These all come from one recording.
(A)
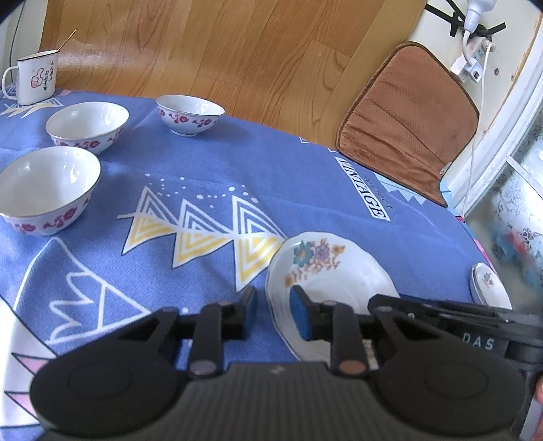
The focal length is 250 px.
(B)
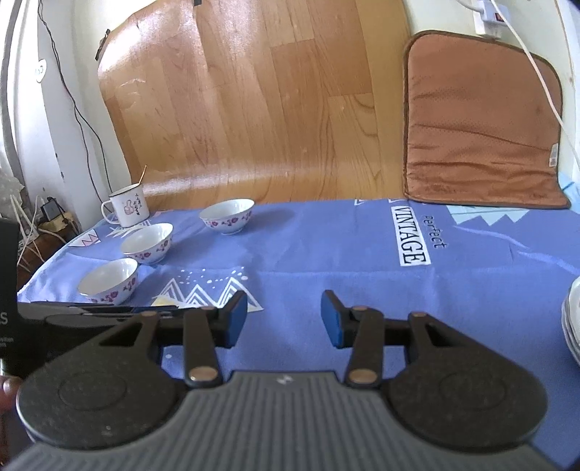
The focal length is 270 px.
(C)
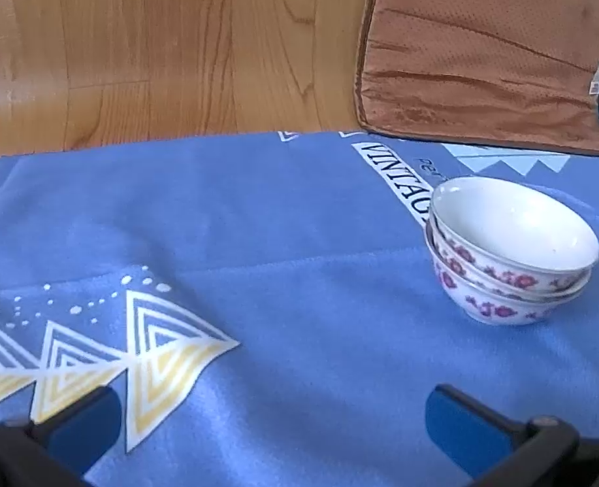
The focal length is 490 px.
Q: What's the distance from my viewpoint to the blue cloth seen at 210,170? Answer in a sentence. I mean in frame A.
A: The blue cloth seen at 210,170 lies at roughly 257 millimetres from the camera.
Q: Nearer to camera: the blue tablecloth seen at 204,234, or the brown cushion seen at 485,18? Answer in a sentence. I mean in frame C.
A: Of the blue tablecloth seen at 204,234 and the brown cushion seen at 485,18, nearest the camera position is the blue tablecloth.
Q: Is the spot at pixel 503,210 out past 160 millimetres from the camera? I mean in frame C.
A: yep
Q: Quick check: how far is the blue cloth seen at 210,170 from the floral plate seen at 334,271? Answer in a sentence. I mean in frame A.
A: The real-world distance between the blue cloth seen at 210,170 and the floral plate seen at 334,271 is approximately 165 millimetres.
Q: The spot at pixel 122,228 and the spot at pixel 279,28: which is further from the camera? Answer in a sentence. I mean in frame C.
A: Measured from the camera, the farther of the spot at pixel 122,228 and the spot at pixel 279,28 is the spot at pixel 279,28.
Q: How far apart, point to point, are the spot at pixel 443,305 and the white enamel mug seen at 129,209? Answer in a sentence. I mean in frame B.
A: A string stretched from the spot at pixel 443,305 to the white enamel mug seen at 129,209 would measure 639 millimetres.
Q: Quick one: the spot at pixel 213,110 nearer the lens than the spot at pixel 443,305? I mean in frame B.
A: nope
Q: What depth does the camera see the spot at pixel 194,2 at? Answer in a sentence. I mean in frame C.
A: The depth of the spot at pixel 194,2 is 456 millimetres.
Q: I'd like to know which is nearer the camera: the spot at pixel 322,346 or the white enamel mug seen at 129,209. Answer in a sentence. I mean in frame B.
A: Comparing the spot at pixel 322,346 with the white enamel mug seen at 129,209, the nearer to the camera is the spot at pixel 322,346.
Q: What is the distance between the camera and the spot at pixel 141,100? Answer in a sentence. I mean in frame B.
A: Looking through the camera, the spot at pixel 141,100 is about 573 millimetres away.
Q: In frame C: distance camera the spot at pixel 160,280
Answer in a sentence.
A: From where the picture was taken, the spot at pixel 160,280 is about 255 millimetres away.
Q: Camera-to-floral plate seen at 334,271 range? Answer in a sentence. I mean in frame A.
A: The distance between the lens and the floral plate seen at 334,271 is 191 millimetres.
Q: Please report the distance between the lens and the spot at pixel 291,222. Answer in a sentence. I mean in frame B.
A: The z-distance from the camera to the spot at pixel 291,222 is 433 millimetres.
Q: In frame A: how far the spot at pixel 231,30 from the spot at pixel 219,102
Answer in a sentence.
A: The direct distance between the spot at pixel 231,30 and the spot at pixel 219,102 works out to 149 millimetres.
